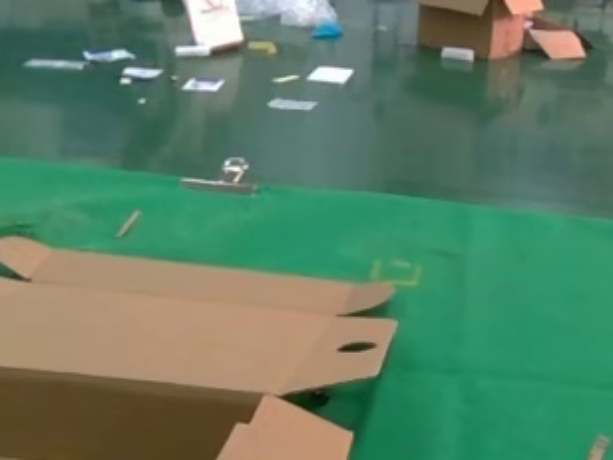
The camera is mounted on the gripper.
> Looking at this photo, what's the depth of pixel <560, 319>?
roughly 55.6 cm
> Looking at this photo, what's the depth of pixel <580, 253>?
roughly 64.9 cm
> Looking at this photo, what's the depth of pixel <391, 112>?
roughly 331.5 cm
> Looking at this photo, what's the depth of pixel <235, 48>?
roughly 404.7 cm
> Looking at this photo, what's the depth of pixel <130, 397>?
roughly 42.1 cm
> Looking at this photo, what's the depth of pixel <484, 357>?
roughly 52.0 cm
